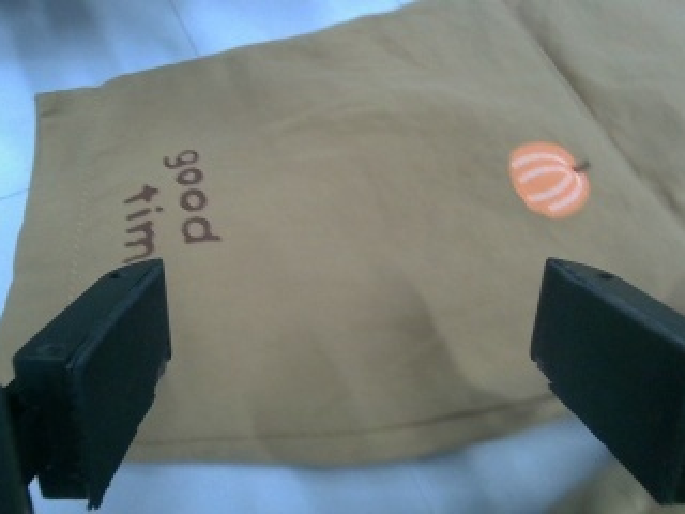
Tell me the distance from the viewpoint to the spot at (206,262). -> 14.7 centimetres or so.
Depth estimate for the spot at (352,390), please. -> Maybe 13.1 centimetres.
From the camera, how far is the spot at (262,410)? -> Roughly 12.7 centimetres from the viewpoint.
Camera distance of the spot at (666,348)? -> Maybe 6.9 centimetres.
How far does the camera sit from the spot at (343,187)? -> 16.2 centimetres.
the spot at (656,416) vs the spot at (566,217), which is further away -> The spot at (566,217), it's more distant.
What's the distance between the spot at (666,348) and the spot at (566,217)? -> 10.0 centimetres
